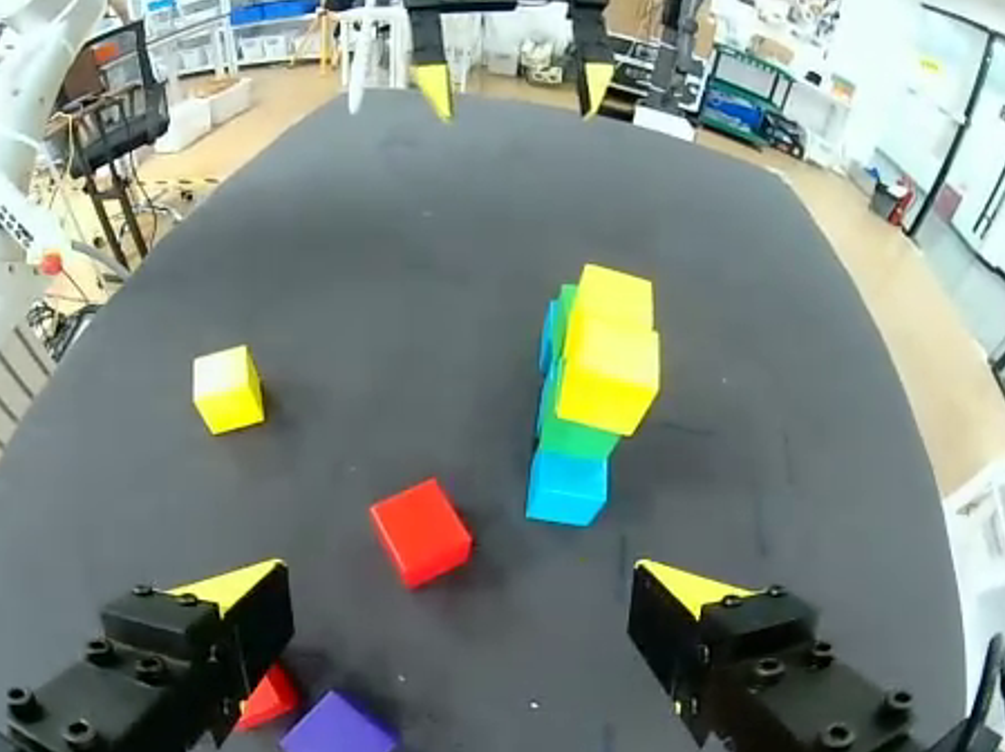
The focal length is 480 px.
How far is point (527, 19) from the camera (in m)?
2.824
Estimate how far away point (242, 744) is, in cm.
13.8
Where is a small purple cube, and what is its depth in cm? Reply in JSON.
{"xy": [336, 744], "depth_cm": 12.3}
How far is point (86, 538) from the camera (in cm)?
17.9
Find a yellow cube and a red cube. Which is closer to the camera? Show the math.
Yellow cube: pixel (227, 379), depth ≈ 21.0 cm
Red cube: pixel (426, 540), depth ≈ 17.4 cm
Comparison: 17.4 < 21.0
Answer: red cube
